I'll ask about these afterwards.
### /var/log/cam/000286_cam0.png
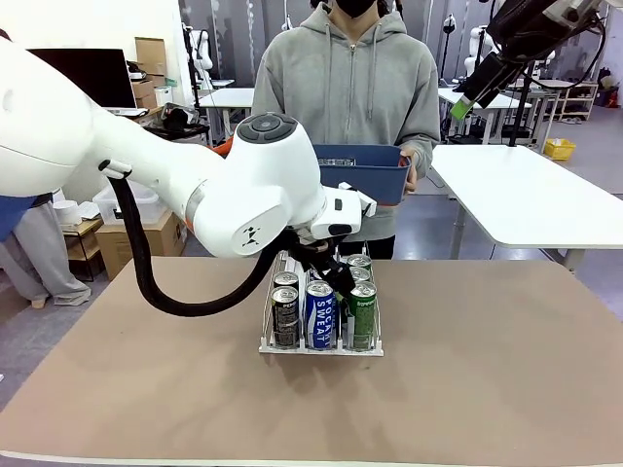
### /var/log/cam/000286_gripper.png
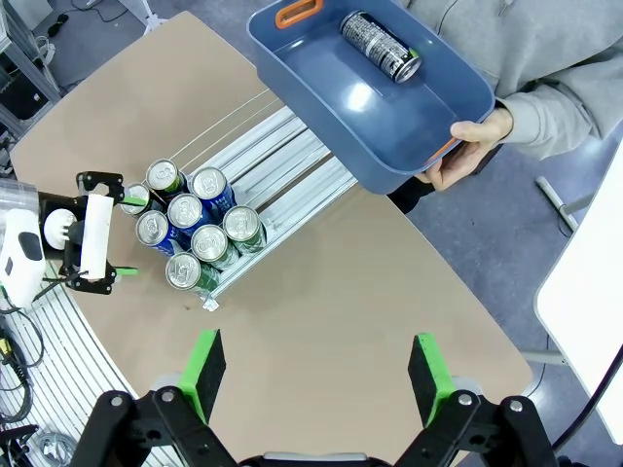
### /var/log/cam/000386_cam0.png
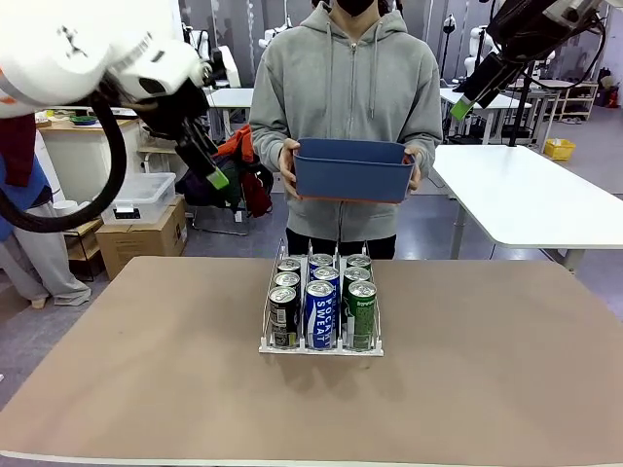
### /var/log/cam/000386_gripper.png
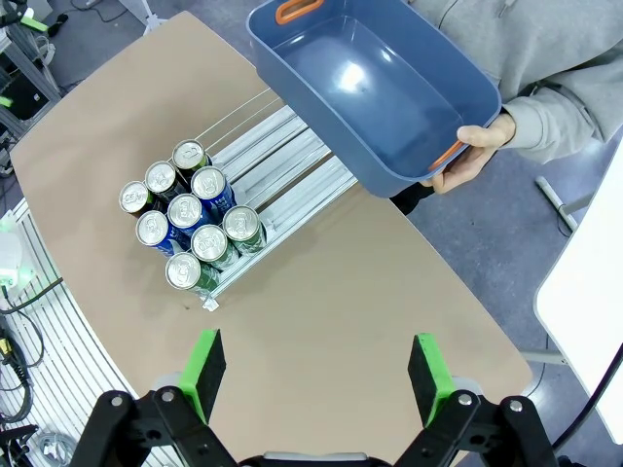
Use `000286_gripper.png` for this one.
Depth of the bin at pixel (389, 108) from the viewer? The scene depth at the bin at pixel (389, 108) is 44.2 cm.
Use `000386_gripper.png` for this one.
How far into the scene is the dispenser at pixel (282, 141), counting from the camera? The estimated depth of the dispenser at pixel (282, 141) from the camera is 65.3 cm.
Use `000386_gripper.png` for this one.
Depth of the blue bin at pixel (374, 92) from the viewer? Relative to the camera, the blue bin at pixel (374, 92) sits at a depth of 45.0 cm.
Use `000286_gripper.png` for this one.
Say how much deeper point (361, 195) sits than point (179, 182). The extra depth of point (361, 195) over point (179, 182) is 12.2 cm.
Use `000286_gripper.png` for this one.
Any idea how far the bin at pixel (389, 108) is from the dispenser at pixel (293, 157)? As the crow flies, the bin at pixel (389, 108) to the dispenser at pixel (293, 157) is 25.0 cm.
